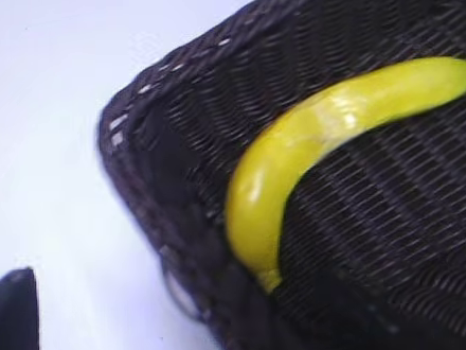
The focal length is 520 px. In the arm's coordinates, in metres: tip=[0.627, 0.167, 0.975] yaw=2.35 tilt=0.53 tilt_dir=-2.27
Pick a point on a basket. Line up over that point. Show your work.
Basket: at (399, 210)
Going straight down, the gripper lands at: (184, 287)
Gap right in the image ≈ 0.126 m
Gap up in the image ≈ 0.043 m
Image right, in the arm's axes = (cos(yaw), sin(yaw)) = (cos(2.35), sin(2.35)) = (-0.703, 0.711)
Image up, in the arm's axes = (-sin(yaw), cos(yaw)) = (-0.711, -0.703)
Move = gap right * image right + gap up * image up = 0.126 * (-0.703, 0.711) + 0.043 * (-0.711, -0.703) = (-0.119, 0.059) m
Goal = tip + move = (0.627, 0.167) + (-0.119, 0.059) = (0.508, 0.226) m
Distance to move = sqrt((-0.119)^2 + 0.059^2) = 0.133 m
Lined up already (within 0.02 m)? 0.133 >= 0.02, so no
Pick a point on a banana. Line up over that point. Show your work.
Banana: at (386, 94)
Going straight down, the gripper lands at: (184, 287)
Gap right in the image ≈ 0.112 m
Gap up in the image ≈ 0.105 m
Image right, in the arm's axes = (cos(yaw), sin(yaw)) = (cos(2.35), sin(2.35)) = (-0.703, 0.711)
Image up, in the arm's axes = (-sin(yaw), cos(yaw)) = (-0.711, -0.703)
Move = gap right * image right + gap up * image up = 0.112 * (-0.703, 0.711) + 0.105 * (-0.711, -0.703) = (-0.153, 0.006) m
Goal = tip + move = (0.627, 0.167) + (-0.153, 0.006) = (0.474, 0.173) m
Distance to move = sqrt((-0.153)^2 + 0.006^2) = 0.153 m
Lined up already (within 0.02 m)? 0.153 >= 0.02, so no
